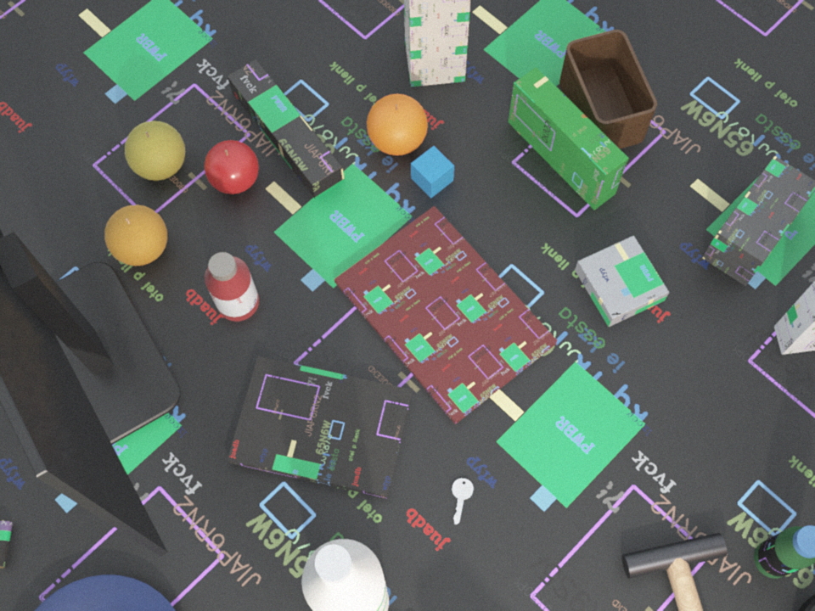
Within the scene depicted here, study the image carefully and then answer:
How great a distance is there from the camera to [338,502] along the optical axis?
1.195m

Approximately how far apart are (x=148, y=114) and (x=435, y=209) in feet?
1.327

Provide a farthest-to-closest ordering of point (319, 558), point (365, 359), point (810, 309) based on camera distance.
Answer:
point (365, 359) → point (810, 309) → point (319, 558)

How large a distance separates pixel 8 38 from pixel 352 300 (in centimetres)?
61.8

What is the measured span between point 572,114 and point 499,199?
142 mm

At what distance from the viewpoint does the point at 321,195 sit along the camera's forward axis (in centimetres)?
133.8

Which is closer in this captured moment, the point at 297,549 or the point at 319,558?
the point at 319,558

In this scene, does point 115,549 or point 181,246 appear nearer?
point 115,549

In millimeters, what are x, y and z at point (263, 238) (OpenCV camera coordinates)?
(-180, -85, 1319)

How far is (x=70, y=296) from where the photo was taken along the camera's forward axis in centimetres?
128.2

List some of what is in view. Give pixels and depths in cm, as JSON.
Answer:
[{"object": "block", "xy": [432, 171], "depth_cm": 130.7}, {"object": "hammer", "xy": [677, 564], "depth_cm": 114.1}]

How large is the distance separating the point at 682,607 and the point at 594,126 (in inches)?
22.04

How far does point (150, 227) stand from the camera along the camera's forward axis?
1.258m

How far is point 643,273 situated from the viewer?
4.146ft

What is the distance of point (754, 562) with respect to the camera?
45.88 inches

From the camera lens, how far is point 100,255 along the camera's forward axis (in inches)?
51.68

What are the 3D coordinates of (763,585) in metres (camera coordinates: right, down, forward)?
(0.391, 0.308, 1.156)

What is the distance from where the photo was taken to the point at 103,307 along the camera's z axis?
127.6 centimetres
